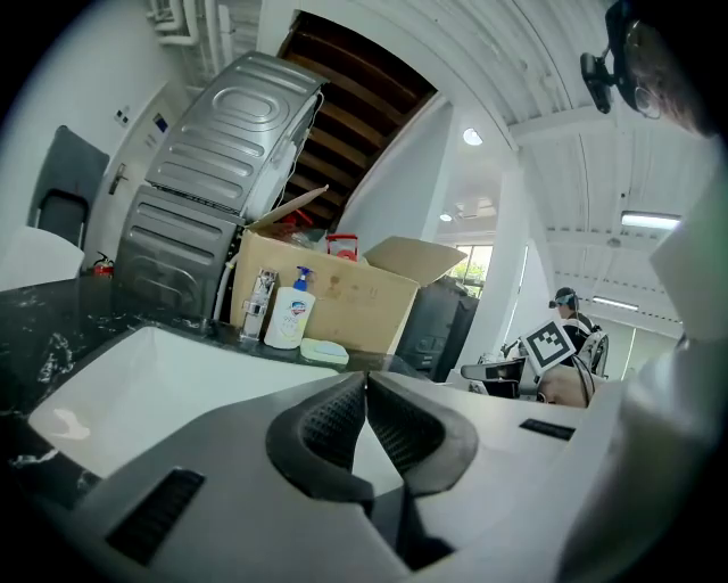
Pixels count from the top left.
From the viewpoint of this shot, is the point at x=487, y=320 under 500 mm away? no
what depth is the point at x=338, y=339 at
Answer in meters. 0.527
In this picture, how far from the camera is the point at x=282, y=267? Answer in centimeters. 40.1
